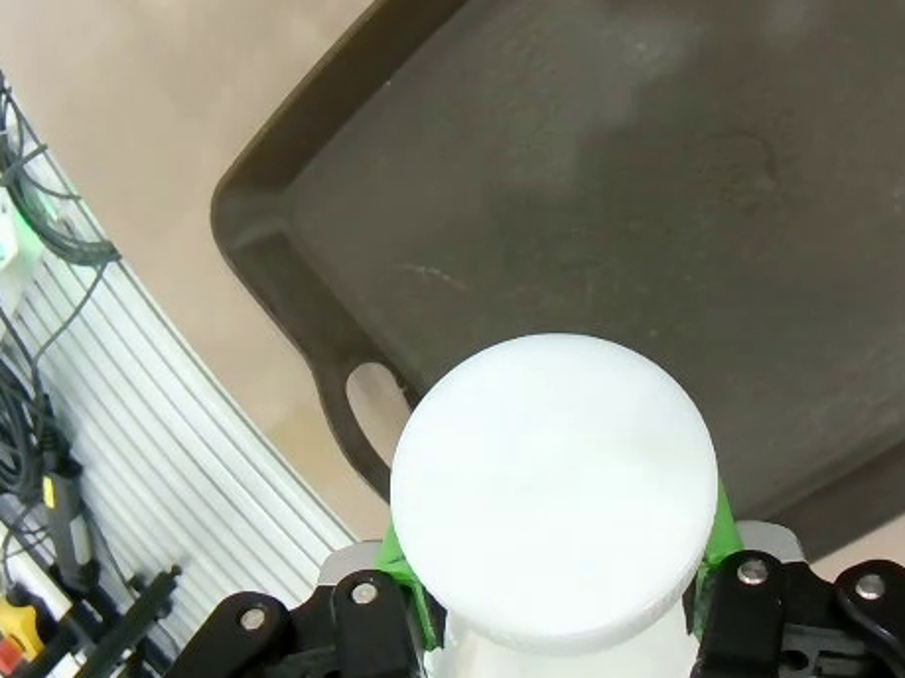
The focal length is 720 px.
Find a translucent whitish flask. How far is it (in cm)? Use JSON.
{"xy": [555, 475], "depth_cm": 10.6}
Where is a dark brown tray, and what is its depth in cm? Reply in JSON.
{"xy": [805, 119], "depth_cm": 24.5}
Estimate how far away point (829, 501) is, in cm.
29.4
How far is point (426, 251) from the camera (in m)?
0.30
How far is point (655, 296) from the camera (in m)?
0.29
